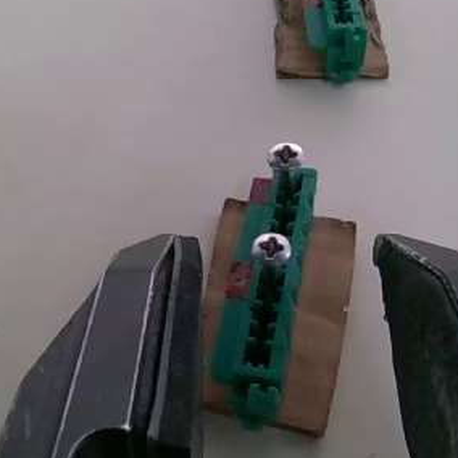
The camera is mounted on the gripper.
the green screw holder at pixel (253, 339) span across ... 12 mm
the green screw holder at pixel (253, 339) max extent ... 44 mm
